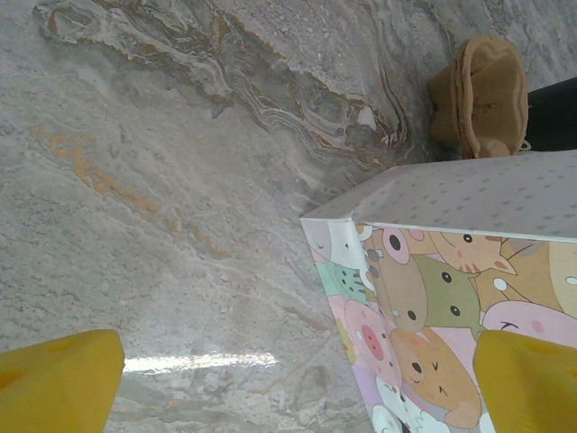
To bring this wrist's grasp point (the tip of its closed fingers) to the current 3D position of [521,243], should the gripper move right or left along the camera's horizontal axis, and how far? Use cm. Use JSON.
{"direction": "right", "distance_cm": 8.7}

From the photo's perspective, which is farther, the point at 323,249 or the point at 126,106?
the point at 323,249

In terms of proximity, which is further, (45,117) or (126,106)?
(126,106)

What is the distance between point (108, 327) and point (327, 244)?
5.55 inches

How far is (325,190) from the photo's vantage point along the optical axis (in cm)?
27.4

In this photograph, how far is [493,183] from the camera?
182 millimetres

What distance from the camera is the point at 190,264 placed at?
0.217m

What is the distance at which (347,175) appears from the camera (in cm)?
28.5

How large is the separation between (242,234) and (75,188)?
10.0 cm

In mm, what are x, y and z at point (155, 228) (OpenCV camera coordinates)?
(-80, 7, 205)

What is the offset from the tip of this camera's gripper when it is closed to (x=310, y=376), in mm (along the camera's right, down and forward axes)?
(12, 88, 178)

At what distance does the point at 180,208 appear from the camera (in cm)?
21.3

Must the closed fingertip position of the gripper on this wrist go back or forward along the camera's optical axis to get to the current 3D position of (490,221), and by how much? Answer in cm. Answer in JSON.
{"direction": "forward", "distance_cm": 5.7}

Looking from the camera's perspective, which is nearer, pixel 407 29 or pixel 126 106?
pixel 126 106

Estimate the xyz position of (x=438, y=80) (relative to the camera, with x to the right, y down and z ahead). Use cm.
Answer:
(13.4, -12.5, 32.3)

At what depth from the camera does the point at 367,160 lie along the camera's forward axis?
0.976ft

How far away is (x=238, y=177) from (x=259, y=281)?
0.073 meters

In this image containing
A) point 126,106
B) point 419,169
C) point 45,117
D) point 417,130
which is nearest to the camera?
point 45,117

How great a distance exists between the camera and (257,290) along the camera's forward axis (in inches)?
9.59

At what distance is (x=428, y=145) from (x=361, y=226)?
181 millimetres

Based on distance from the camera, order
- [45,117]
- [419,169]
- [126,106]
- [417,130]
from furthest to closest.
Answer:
[417,130], [419,169], [126,106], [45,117]

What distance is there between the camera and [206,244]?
222mm

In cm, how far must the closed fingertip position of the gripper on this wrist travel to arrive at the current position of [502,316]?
11.0

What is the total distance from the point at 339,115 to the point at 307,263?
11.8 cm

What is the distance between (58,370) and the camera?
7.0 cm

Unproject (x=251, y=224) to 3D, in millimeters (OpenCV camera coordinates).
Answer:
(-28, 5, 239)

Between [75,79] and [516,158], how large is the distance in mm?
246
